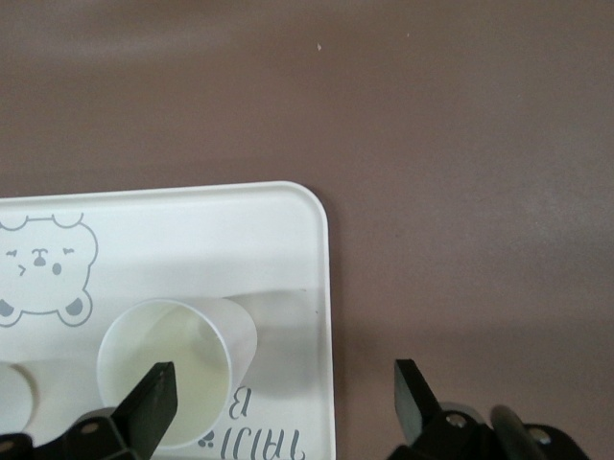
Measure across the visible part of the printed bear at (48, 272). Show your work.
True size ≈ 7.8 cm
Opposite edges: (48, 218), (48, 312)
Size in the image = 312 − 218 = 94 px
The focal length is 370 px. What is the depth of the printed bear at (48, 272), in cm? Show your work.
Depth = focal length × true size / size in the image = 370 × 7.8 / 94 = 30.7 cm
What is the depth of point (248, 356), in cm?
25.2
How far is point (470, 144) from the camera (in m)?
0.257
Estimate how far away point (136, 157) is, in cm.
29.5
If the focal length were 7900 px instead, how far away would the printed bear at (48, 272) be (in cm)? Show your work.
Depth = focal length × true size / size in the image = 7900 × 7.8 / 94 = 655.5 cm
